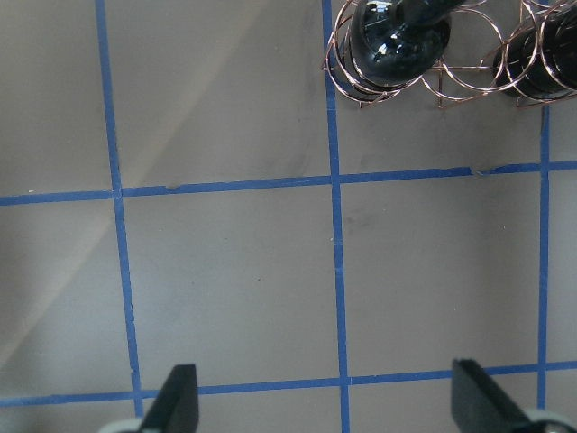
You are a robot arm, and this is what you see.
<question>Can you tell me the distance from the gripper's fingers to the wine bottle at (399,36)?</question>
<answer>About 0.224m from the wine bottle at (399,36).</answer>
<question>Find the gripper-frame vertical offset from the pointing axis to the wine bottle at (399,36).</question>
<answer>Move the gripper 0.168m up.</answer>
